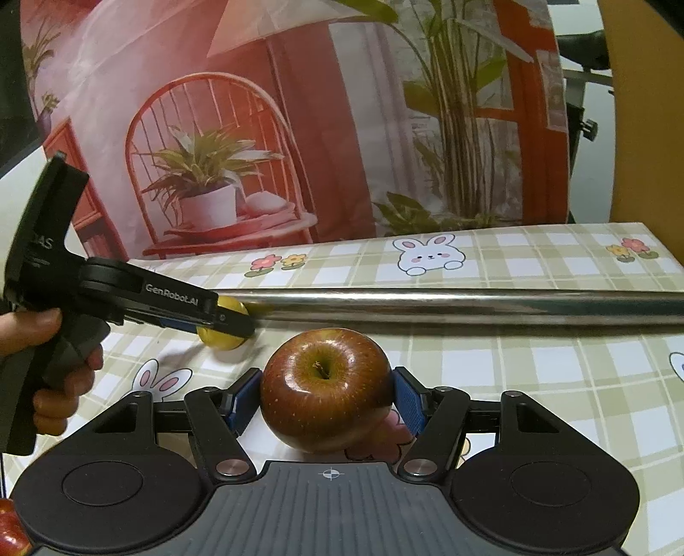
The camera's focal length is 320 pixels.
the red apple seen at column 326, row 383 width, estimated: 5.5 cm
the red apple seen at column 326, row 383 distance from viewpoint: 12.3 cm
